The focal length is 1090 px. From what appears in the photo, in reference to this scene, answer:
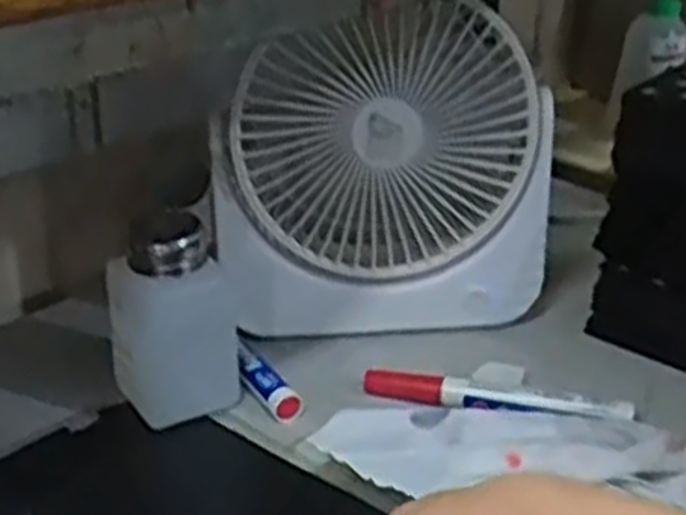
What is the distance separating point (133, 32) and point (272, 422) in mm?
258

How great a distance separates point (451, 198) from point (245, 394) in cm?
15.9

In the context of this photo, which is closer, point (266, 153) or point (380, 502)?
point (380, 502)

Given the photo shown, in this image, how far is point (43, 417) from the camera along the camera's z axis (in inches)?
22.37

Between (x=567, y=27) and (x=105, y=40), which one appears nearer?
(x=105, y=40)

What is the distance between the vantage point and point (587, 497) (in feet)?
1.078

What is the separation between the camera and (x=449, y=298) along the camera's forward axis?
64.8 centimetres

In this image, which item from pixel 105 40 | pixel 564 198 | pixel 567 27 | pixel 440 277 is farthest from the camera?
pixel 567 27

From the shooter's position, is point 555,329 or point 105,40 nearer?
point 105,40

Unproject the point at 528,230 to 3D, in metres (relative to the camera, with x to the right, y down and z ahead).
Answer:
(0.107, -0.016, 0.633)

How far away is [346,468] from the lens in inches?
20.80

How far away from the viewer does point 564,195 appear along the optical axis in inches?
33.34

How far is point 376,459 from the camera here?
533 millimetres

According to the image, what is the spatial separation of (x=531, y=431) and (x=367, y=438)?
82 mm

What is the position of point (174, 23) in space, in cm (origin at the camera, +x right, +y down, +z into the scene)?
(-5.7, -7.9, 37.6)

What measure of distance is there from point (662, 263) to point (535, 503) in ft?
1.058

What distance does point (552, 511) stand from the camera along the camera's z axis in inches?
12.71

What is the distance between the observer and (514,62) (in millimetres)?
590

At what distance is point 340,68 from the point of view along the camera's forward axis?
0.575m

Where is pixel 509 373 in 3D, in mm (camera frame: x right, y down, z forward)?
(90, 63, 584)

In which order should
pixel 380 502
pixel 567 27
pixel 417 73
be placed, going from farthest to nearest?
1. pixel 567 27
2. pixel 417 73
3. pixel 380 502

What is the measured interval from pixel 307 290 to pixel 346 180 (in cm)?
6.8

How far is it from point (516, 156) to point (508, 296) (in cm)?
9.1
